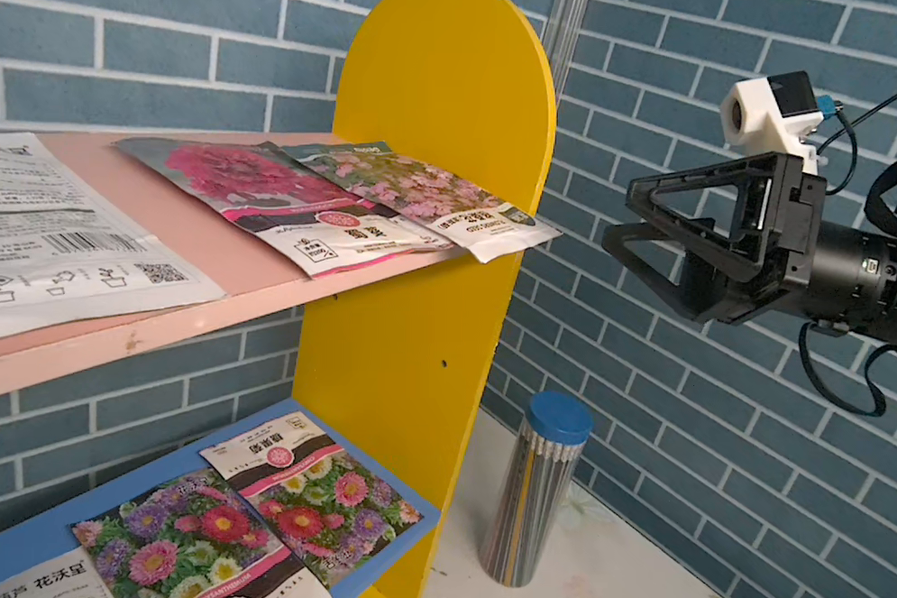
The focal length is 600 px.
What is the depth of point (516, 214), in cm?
42.5
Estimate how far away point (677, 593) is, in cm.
73.2
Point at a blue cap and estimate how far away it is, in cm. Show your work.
Pixel: (557, 413)
Edge pixels: (529, 408), (591, 429)
Size in the image = √((591 - 529)² + (429 - 408)²) = 65 px
True size ≈ 6.6 cm
Distance from the camera = focal length × true size / size in the image = 600 × 6.6 / 65 = 60.9 cm
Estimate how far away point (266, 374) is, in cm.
72.5
